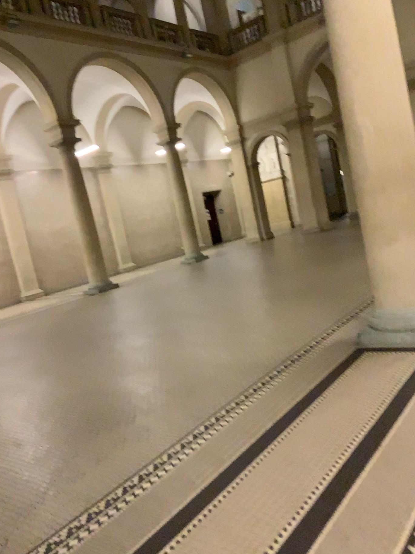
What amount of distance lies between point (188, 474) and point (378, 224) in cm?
252

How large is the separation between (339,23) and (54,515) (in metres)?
4.01

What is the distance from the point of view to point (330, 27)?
12.7 feet

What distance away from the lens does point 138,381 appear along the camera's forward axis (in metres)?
4.53

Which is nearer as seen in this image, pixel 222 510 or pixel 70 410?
pixel 222 510

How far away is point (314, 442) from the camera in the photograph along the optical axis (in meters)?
2.74

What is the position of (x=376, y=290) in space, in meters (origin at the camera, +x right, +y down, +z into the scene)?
(1.45, 0.12, 4.15)

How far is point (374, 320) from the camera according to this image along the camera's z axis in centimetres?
416

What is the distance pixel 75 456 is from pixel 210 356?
181 cm

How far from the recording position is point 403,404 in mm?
2982

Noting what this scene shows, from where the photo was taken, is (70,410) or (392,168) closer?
(392,168)

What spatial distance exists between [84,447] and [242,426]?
112 cm

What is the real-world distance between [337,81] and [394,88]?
0.48 meters

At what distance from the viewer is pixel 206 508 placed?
2352mm

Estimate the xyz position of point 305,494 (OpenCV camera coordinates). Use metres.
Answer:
(0.46, 1.02, 2.27)

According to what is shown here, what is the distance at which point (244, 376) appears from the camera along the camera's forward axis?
407cm

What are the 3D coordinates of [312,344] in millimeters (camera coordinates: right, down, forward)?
(999, 644, 4586)

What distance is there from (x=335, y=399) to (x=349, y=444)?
62 centimetres

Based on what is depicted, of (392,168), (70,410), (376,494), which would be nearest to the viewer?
(376,494)

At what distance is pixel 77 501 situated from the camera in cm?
268

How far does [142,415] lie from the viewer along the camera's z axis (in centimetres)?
373

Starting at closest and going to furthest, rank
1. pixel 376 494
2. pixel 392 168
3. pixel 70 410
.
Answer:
1. pixel 376 494
2. pixel 392 168
3. pixel 70 410
